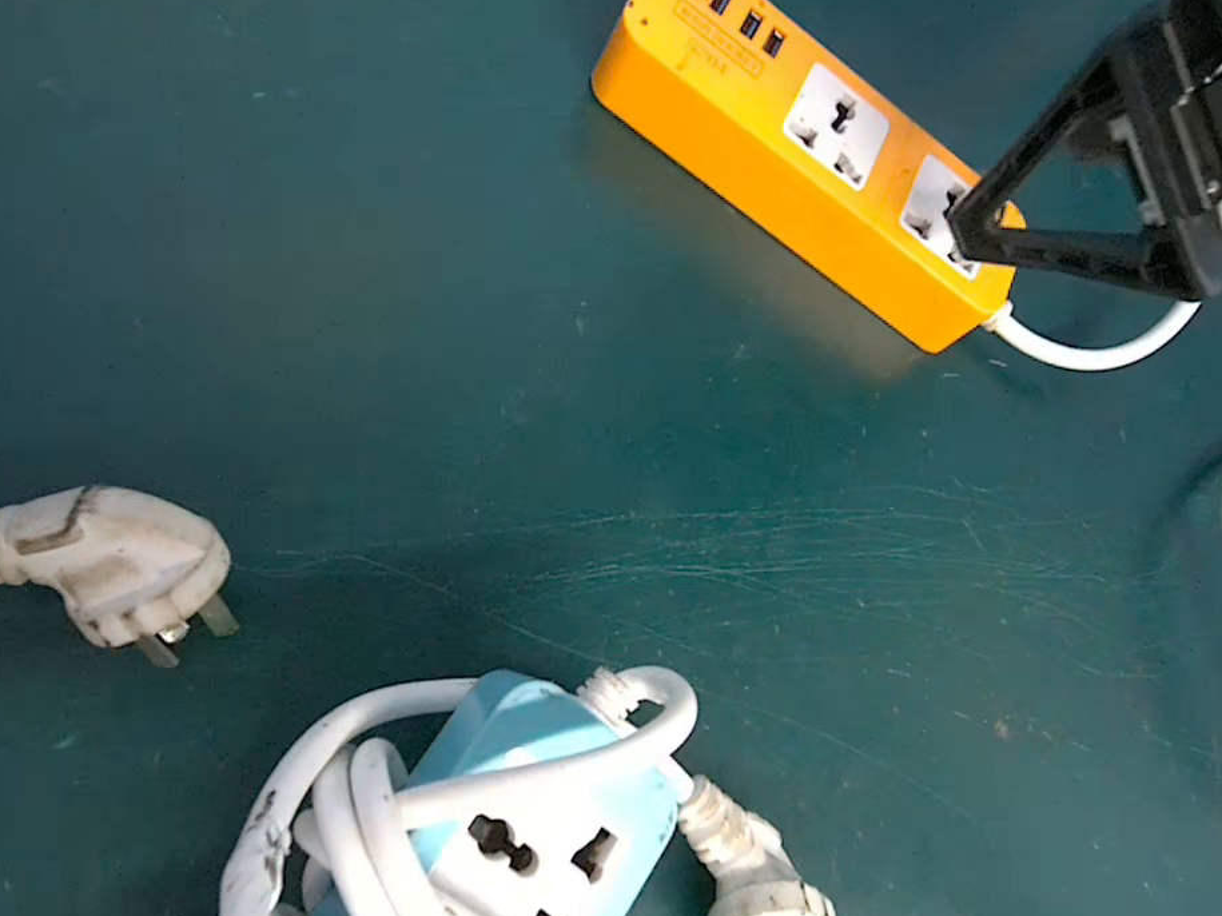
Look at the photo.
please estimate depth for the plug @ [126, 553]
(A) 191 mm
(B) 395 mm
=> (A) 191 mm
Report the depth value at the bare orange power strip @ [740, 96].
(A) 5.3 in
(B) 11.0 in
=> (B) 11.0 in
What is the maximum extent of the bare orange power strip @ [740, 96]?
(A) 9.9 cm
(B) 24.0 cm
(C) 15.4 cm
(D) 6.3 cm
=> (C) 15.4 cm
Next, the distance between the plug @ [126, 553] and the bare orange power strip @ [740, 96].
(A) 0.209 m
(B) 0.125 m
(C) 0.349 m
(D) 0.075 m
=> (A) 0.209 m
